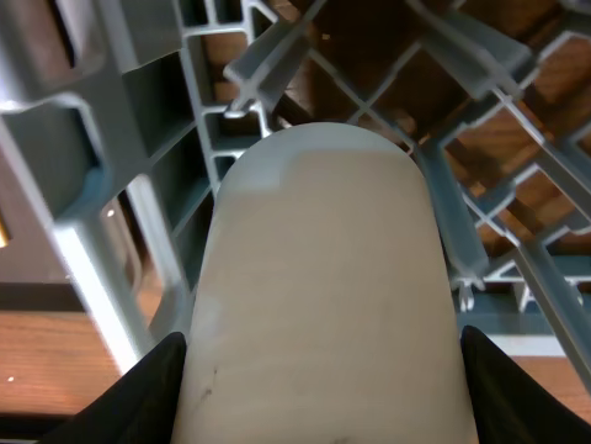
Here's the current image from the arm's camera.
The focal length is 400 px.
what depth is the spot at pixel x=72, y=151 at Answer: The depth is 11.0 centimetres.
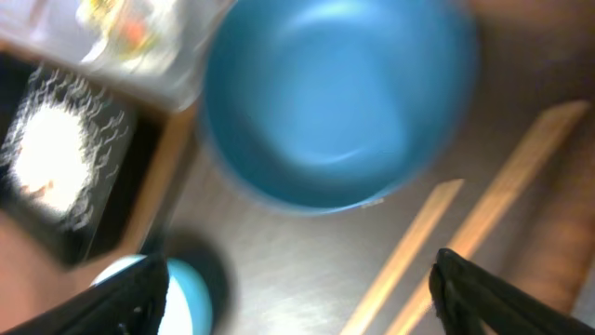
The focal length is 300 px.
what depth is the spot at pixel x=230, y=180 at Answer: The depth is 29.6 centimetres.
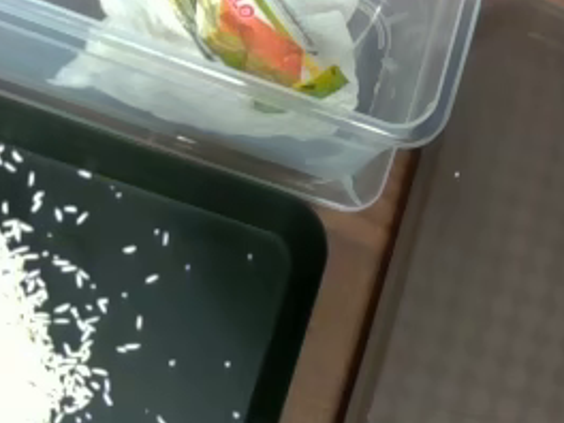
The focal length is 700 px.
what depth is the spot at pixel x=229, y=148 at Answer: The depth is 35.8 centimetres.
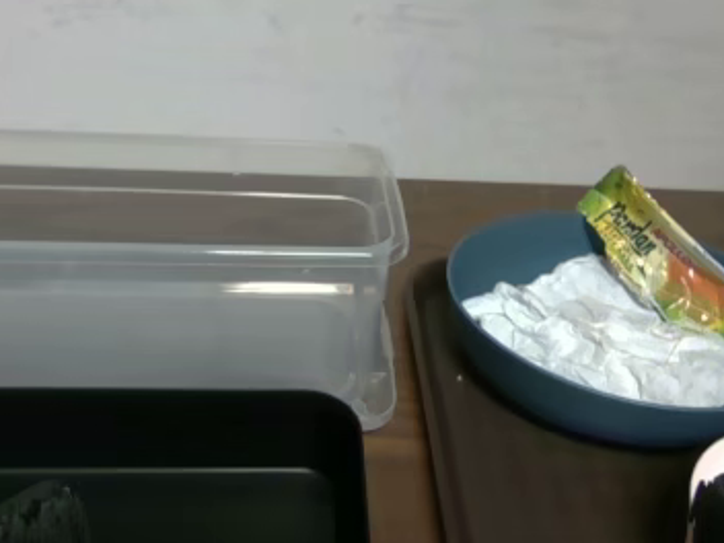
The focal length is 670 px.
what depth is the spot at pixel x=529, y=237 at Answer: The depth is 45.8 centimetres.
